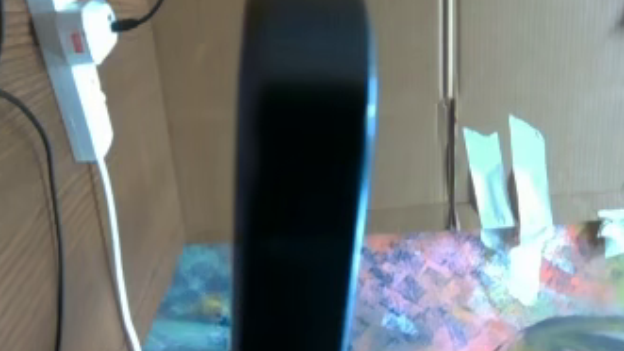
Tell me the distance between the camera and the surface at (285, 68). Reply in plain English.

The camera is 5.0cm from the surface at (285, 68).

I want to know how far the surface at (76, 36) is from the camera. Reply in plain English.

Its depth is about 49.8cm.

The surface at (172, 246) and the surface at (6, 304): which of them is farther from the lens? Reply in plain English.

The more distant is the surface at (172, 246).

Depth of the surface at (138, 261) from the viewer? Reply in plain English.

74.1cm or so.

